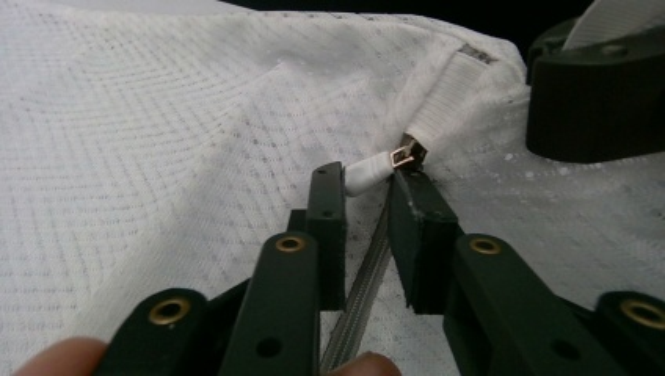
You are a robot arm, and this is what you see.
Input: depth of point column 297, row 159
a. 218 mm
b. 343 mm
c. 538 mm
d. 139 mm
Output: d.
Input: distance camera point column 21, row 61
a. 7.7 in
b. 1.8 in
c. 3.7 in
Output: a.
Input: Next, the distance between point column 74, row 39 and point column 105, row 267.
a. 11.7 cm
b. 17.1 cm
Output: b.
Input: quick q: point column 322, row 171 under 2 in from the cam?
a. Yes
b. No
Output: b.
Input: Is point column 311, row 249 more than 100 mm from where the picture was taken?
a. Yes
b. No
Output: b.
